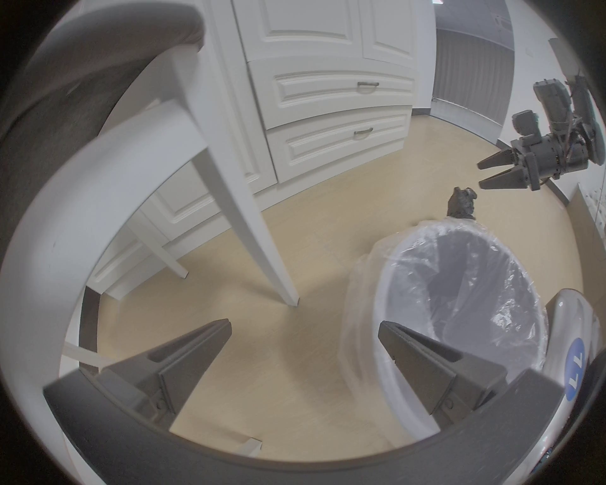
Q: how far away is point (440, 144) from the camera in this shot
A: About 83.4 centimeters
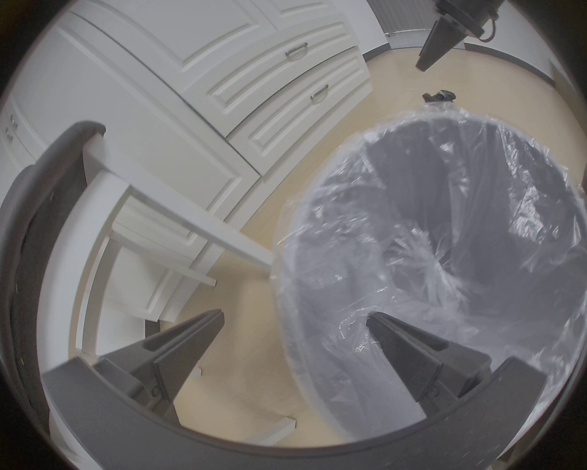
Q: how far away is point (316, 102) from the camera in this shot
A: About 50.0 centimeters
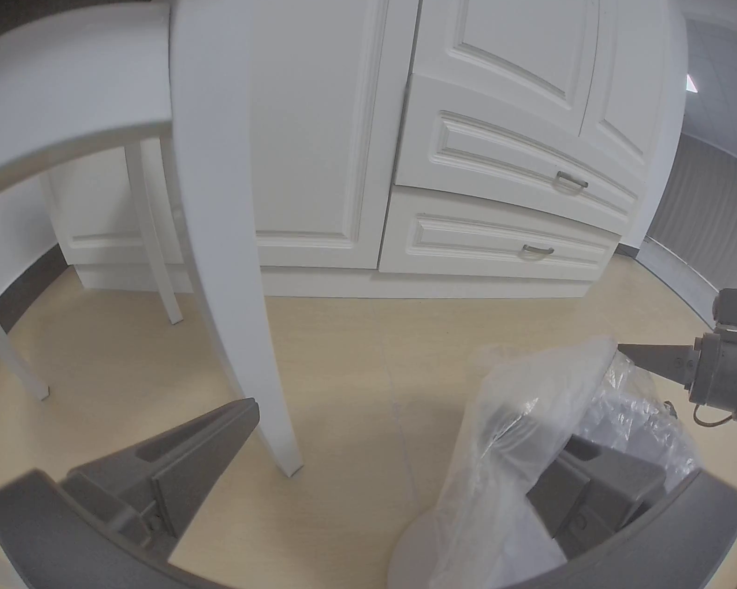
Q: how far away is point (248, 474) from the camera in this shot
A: About 24.1 centimeters
